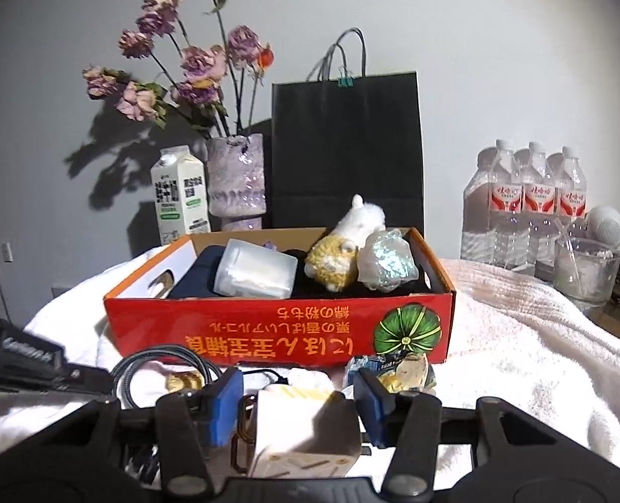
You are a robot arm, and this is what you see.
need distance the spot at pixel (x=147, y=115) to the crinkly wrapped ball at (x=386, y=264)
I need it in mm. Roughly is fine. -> 484 mm
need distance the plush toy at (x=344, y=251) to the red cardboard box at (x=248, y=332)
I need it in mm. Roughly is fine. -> 132 mm
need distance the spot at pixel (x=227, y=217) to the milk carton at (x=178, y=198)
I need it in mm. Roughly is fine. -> 95 mm
